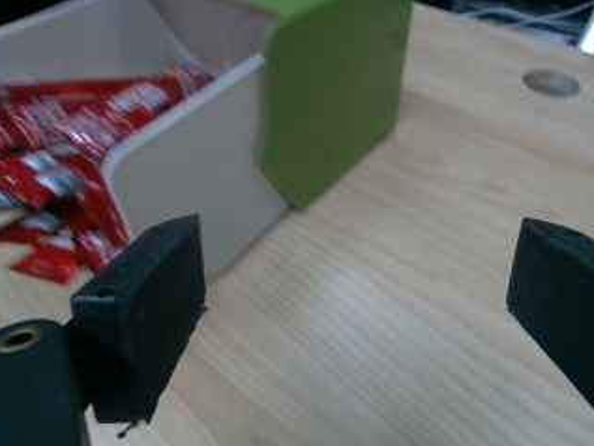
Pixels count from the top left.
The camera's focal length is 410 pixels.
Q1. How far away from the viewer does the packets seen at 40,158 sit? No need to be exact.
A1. 19 centimeters

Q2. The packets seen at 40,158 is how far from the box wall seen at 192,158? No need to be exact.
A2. 8 centimeters

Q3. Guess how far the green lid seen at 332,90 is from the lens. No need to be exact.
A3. 23 centimeters

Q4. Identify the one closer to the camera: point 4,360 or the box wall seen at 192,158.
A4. point 4,360

